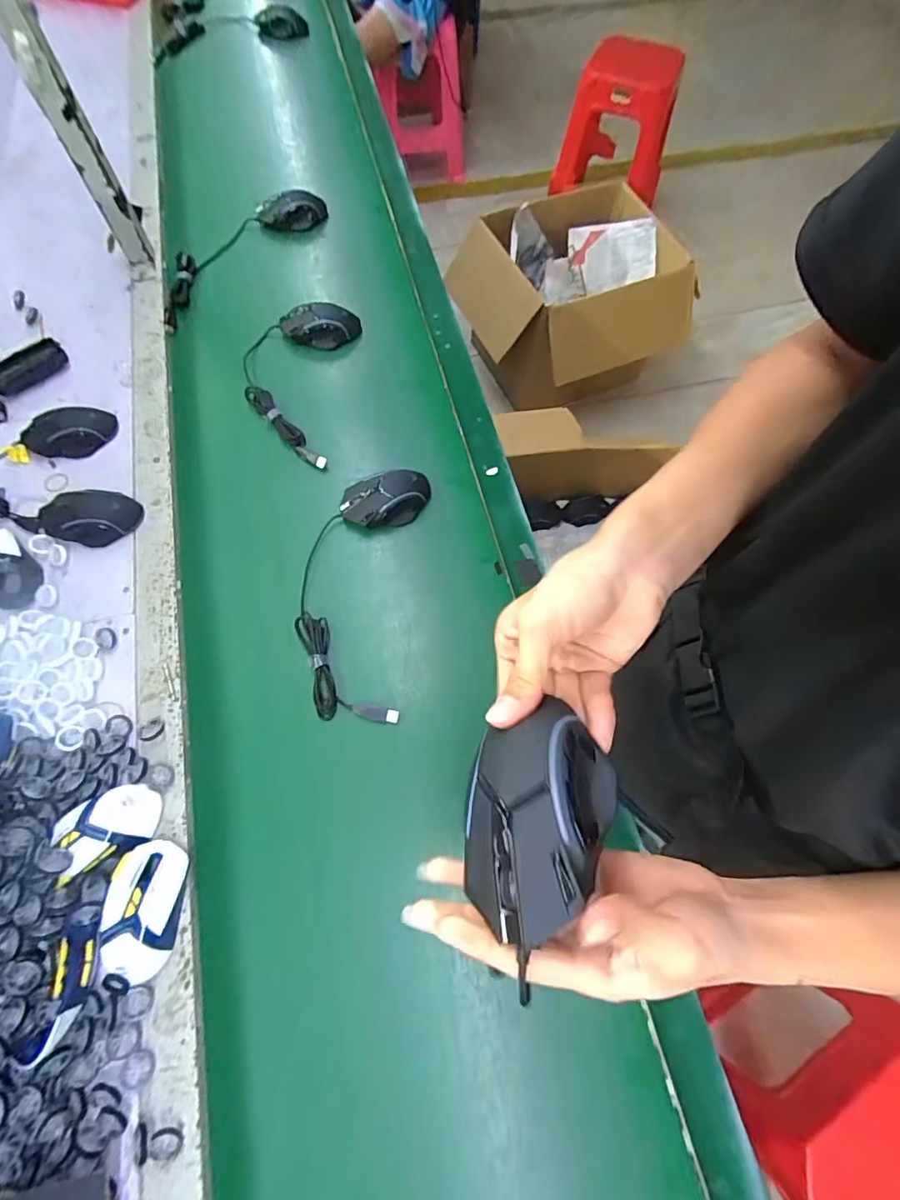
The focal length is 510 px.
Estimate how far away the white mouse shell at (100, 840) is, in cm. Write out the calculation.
Opposite edges: (54, 848), (158, 793)
True size ≈ 11.8 cm
Size in the image = √((158 - 54)² + (848 - 793)²) = 118 px
Depth = focal length × true size / size in the image = 510 × 11.8 / 118 = 51.0 cm
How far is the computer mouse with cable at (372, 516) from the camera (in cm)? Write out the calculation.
Opposite edges: (395, 469), (359, 718)
True size ≈ 30.9 cm
Size in the image = √((395 - 359)² + (718 - 469)²) = 252 px
Depth = focal length × true size / size in the image = 510 × 30.9 / 252 = 62.5 cm
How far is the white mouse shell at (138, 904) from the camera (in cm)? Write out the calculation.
Opposite edges: (156, 839), (130, 987)
True size ≈ 14.2 cm
Size in the image = √((156 - 130)² + (987 - 839)²) = 150 px
Depth = focal length × true size / size in the image = 510 × 14.2 / 150 = 48.3 cm
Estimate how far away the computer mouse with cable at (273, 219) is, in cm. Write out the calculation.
Opposite edges: (164, 313), (323, 199)
True size ≈ 32.6 cm
Size in the image = √((323 - 164)² + (313 - 199)²) = 196 px
Depth = focal length × true size / size in the image = 510 × 32.6 / 196 = 84.8 cm
